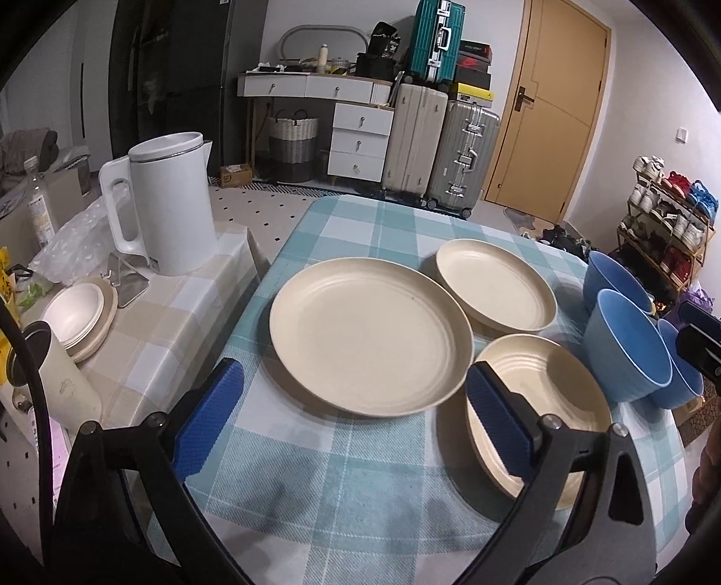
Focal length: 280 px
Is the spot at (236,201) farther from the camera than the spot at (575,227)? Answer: nope
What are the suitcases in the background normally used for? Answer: They are normally used to carry clothes and personal belongings when travelling.
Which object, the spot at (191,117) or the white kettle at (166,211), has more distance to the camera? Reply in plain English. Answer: From the camera's viewpoint, the farther of the spot at (191,117) and the white kettle at (166,211) is the spot at (191,117).
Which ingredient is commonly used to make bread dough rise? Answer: Yeast
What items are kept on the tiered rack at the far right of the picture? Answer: Pairs of shoes
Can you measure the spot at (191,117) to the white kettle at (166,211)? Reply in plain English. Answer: The real-world distance between the spot at (191,117) and the white kettle at (166,211) is approximately 226.0 centimeters.
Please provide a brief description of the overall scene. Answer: The photo shows a room in which a table with a checked cloth holds several cream-coloured dishes and some blue containers. A second table on the left holds a white jug-like vessel and other dishes. In the background there are suitcases, a desk with drawers, a closed door and a rack of footwear.
